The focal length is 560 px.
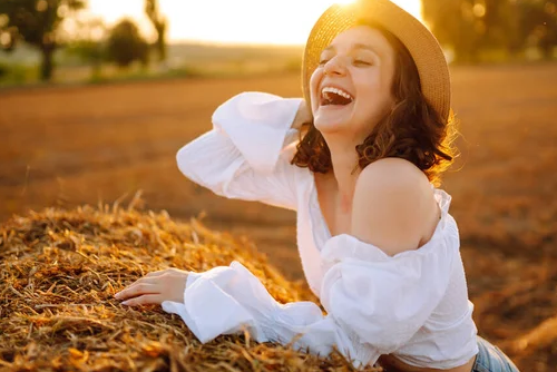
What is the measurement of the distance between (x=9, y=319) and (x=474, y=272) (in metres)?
4.44

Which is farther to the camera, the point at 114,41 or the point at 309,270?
the point at 114,41

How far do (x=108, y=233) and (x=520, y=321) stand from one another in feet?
10.8

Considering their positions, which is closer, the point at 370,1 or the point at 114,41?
the point at 370,1

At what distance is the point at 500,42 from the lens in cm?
5127

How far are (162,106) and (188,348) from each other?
73.9 ft

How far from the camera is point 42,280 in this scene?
8.22ft

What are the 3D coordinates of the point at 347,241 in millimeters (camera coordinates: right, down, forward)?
(234, 188, 1905)

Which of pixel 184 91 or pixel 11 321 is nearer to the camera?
pixel 11 321

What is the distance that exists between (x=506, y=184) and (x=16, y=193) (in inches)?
306

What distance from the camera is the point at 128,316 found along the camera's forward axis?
2.13 metres

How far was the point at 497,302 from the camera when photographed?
4800 mm

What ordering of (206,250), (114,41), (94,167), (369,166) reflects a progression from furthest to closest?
(114,41) → (94,167) → (206,250) → (369,166)

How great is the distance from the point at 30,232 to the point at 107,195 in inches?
223

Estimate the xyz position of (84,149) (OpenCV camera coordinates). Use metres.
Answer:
(-4.59, -0.86, 13.40)

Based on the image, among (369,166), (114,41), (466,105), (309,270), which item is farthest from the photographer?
(114,41)

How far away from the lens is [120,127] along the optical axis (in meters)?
17.3

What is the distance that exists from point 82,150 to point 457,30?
15.5m

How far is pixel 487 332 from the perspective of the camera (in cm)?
433

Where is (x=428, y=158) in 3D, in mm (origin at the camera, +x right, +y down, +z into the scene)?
(584, -106, 2161)

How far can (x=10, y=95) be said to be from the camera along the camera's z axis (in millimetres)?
31141

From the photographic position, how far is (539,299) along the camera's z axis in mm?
4818

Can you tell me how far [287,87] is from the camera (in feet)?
100
